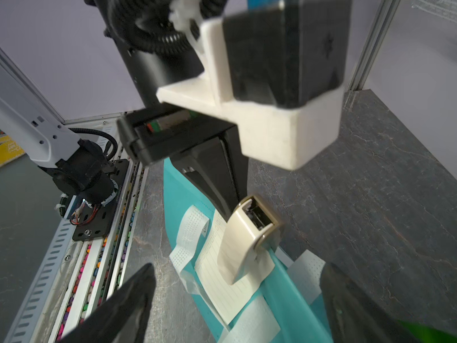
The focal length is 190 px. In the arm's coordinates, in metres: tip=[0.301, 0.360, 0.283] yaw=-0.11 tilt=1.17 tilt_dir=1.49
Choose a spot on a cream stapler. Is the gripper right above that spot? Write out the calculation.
Cream stapler: pixel (246, 237)
Where the gripper would land: (248, 321)
Offset right in the image ~ 0.004 m
Offset up in the image ~ 0.025 m
Image right, in the arm's axes = (cos(yaw), sin(yaw)) = (cos(-0.11), sin(-0.11)) = (0.994, -0.110)
Image up, in the arm's axes = (-sin(yaw), cos(yaw)) = (0.110, 0.994)
Move = offset right * image right + offset up * image up = 0.004 * (0.994, -0.110) + 0.025 * (0.110, 0.994) = (0.007, 0.024) m
Target = tip + move = (0.301, 0.360) + (0.007, 0.024) = (0.308, 0.384) m
Distance to move = sqrt(0.007**2 + 0.024**2) = 0.025 m
Lined up (within 0.02 m)? 0.025 >= 0.02, so no
